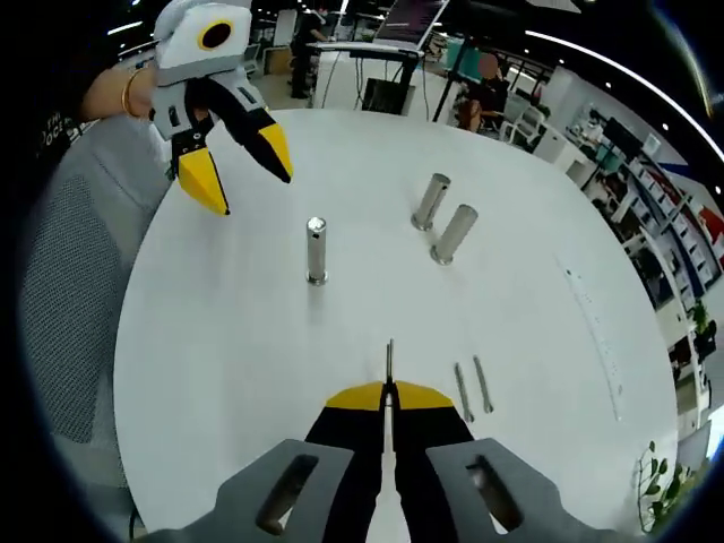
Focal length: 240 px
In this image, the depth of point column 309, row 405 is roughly one hundred forty-two millimetres.
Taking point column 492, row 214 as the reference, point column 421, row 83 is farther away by one thousand one hundred fifty-five millimetres.
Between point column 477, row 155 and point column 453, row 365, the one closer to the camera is point column 453, row 365.
